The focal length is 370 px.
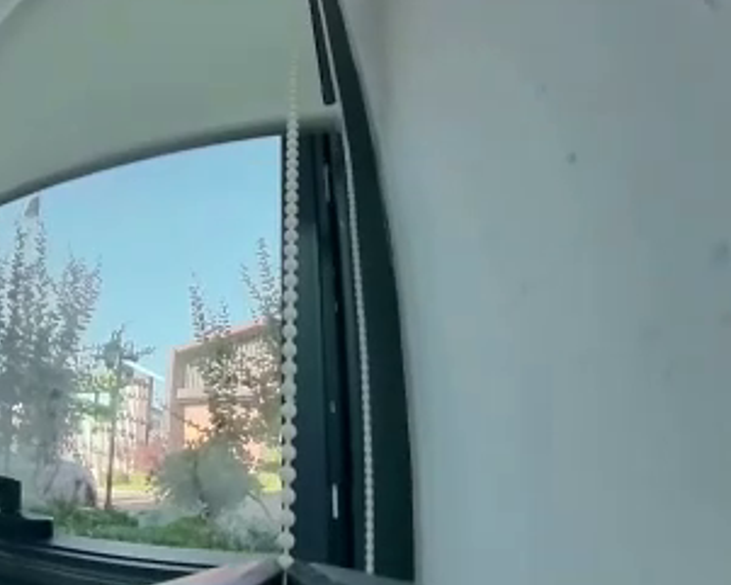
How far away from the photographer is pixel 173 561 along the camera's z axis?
21.4 cm

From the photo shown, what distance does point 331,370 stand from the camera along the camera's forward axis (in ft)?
0.888

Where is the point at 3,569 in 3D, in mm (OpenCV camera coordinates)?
(-311, 225, 160)

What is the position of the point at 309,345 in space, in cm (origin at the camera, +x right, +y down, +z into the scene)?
(-4.2, 3.9, 27.4)

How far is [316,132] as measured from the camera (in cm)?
37.6

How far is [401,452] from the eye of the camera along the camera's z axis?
0.679ft

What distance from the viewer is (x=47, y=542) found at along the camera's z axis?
0.676ft

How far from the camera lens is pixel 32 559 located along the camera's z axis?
0.174 meters

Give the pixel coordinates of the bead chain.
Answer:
[290,379]

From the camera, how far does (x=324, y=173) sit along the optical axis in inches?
14.02

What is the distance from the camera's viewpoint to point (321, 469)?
0.231 meters

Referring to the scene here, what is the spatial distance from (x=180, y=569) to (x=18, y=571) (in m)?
0.159
